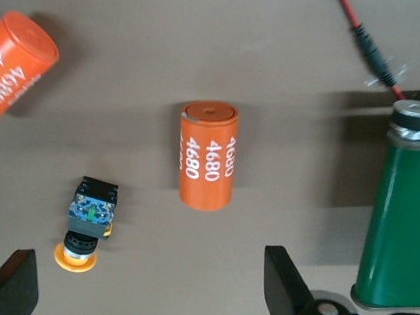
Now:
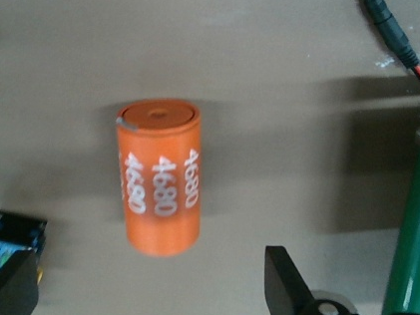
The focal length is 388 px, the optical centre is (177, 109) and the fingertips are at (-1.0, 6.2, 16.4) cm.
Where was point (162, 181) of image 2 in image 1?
[212, 157]
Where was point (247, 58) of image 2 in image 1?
[272, 74]
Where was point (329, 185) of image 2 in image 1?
[326, 170]
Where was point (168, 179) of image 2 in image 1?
[215, 156]
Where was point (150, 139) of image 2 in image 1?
[205, 127]
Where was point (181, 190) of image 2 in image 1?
[223, 165]
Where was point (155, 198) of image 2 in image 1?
[205, 169]
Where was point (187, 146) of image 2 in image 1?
[229, 134]
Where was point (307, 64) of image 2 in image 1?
[315, 80]
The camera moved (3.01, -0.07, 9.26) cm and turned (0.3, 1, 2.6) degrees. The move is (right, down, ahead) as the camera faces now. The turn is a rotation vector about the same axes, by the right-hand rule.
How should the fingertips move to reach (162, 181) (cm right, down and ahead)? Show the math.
In image 1: (212, 157)
Lens distortion: small
With the camera's turn undone = (212, 157) rotated by (-0.3, -1, -2.6) degrees = (207, 158)
Shift in x = 207 − 162 = 45 px
Pixels from centre = 207 − 177 = 30 px
Depth = (focal length × move right − pixels from centre × move ahead) / shift = (388 × 3.01 − 30 × 9.26) / 45 = (1167.88 − 277.8) / 45 = 890.08 / 45 = 19.8 cm
Right of the camera = (x − centre x) × depth / focal length = (162 − 177) × 19.8 / 388 = -0.8 cm
Down from the camera = (y − centre y) × depth / focal length = (181 − 109) × 19.8 / 388 = 3.7 cm
Offset = (right, down, depth) − fingertips = (-0.8, 3.7, 19.8) − (-1.0, 6.2, 16.4) = (0.2, -2.5, 3.4) cm
Would the fingertips close on that exact spot? no
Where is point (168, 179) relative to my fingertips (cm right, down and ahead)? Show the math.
In image 1: (215, 156)
Lens distortion: small
With the camera's turn undone = (215, 156) rotated by (-0.3, -1, -2.6) degrees = (210, 156)
Shift in x = 210 − 168 = 42 px
Pixels from centre = 210 − 177 = 33 px
Depth = (focal length × move right − pixels from centre × move ahead) / shift = (388 × 3.01 − 33 × 9.26) / 42 = (1167.88 − 305.58) / 42 = 862.3 / 42 = 20.5 cm
Right of the camera = (x − centre x) × depth / focal length = (168 − 177) × 20.5 / 388 = -0.5 cm
Down from the camera = (y − centre y) × depth / focal length = (179 − 109) × 20.5 / 388 = 3.7 cm
Offset = (right, down, depth) − fingertips = (-0.5, 3.7, 20.5) − (-1.0, 6.2, 16.4) = (0.5, -2.5, 4.1) cm
Would the fingertips close on that exact spot? no
